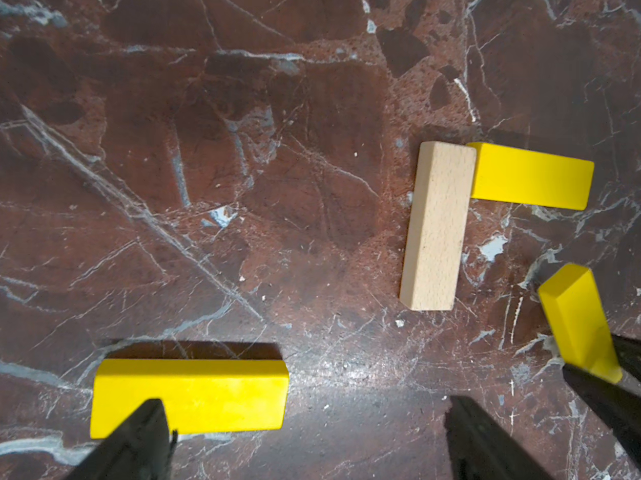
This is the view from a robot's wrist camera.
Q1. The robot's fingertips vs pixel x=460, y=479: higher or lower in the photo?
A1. higher

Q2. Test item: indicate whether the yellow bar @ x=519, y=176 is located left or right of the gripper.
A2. right

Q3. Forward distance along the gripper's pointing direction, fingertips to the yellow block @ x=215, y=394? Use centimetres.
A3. 5.3

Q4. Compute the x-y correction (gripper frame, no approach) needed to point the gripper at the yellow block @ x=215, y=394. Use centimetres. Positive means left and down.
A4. (4.5, 5.9)

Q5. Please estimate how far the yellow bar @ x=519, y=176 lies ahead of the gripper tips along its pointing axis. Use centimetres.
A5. 13.1

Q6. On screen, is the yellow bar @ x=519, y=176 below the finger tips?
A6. no

